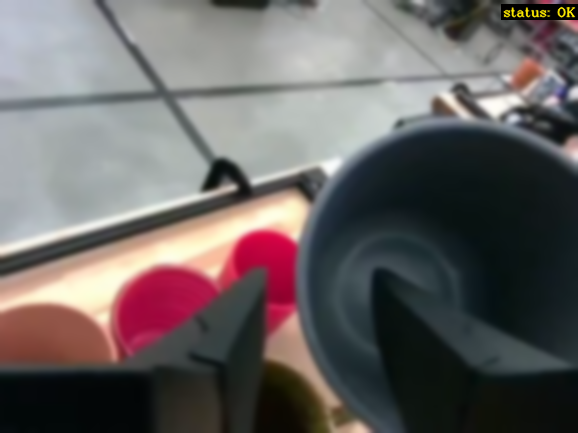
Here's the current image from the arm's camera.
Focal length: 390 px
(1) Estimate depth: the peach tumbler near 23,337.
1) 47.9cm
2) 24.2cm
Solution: 2) 24.2cm
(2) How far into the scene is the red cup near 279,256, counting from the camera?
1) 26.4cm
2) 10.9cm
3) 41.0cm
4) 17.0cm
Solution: 3) 41.0cm
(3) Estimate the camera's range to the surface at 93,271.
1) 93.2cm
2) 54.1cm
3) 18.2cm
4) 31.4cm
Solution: 2) 54.1cm
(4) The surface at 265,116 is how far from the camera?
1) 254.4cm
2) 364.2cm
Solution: 1) 254.4cm
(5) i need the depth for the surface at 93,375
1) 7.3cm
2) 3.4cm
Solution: 2) 3.4cm
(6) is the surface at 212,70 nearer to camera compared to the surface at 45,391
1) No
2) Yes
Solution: 1) No
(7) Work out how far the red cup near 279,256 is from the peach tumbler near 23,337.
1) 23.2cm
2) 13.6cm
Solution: 1) 23.2cm
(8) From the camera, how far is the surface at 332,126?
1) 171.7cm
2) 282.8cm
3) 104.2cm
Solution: 2) 282.8cm
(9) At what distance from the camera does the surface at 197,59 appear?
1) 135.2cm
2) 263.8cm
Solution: 2) 263.8cm
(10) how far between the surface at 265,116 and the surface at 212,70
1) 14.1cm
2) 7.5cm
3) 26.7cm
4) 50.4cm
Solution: 4) 50.4cm
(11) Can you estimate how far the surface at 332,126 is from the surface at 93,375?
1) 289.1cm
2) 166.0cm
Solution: 1) 289.1cm
